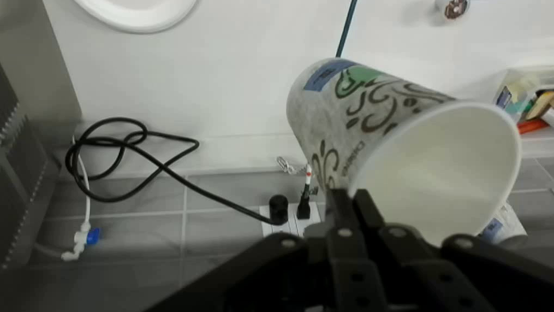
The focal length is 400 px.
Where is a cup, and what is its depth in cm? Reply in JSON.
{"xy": [375, 136], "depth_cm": 16.0}
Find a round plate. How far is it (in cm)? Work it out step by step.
Pixel: (140, 5)
Endpoints: (79, 5), (193, 5)
Size in pixels = 193 - 79 = 114 px
Real size: about 18.2 cm
Distance = focal length * real size / size in pixels = 400 * 18.2 / 114 = 63.9 cm
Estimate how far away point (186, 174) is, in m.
0.832
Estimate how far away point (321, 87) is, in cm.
21.7
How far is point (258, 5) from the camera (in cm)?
70.9
